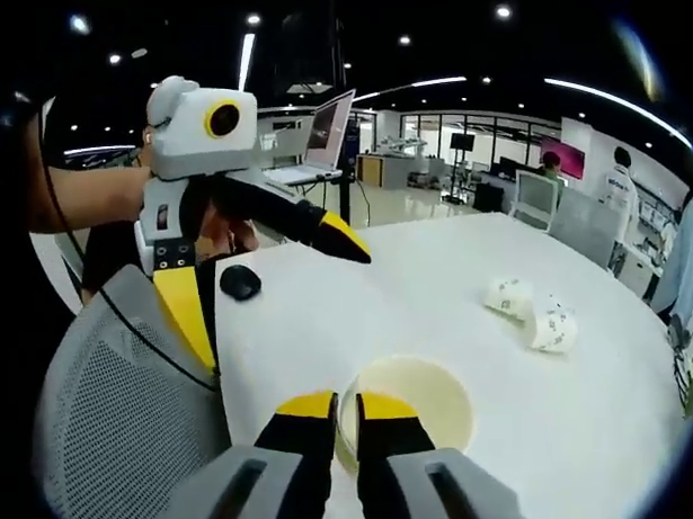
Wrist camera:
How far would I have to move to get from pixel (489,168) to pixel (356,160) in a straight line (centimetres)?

~295.8 centimetres

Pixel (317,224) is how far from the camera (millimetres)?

It's about 177 millimetres away.

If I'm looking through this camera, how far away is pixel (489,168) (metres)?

Close to 3.906 metres.

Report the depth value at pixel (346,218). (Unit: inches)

Somewhere near 32.8 inches.

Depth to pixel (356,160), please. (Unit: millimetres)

5215 millimetres.

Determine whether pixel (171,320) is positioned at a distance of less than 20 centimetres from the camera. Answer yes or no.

Yes.

